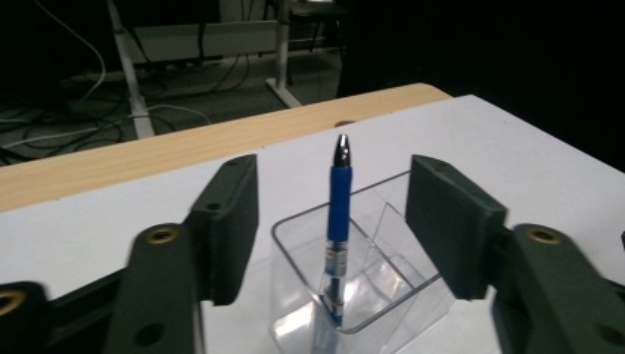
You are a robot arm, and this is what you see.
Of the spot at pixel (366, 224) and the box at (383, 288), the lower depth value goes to the spot at pixel (366, 224).
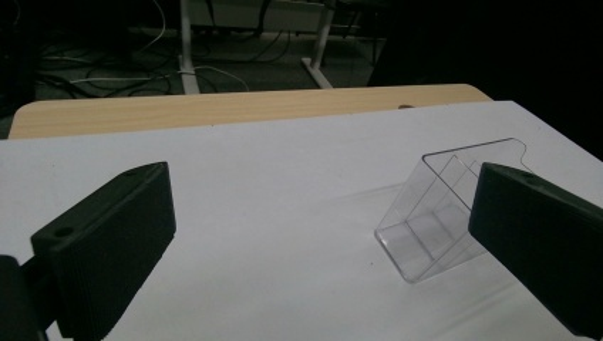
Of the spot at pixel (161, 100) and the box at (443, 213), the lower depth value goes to the box at (443, 213).
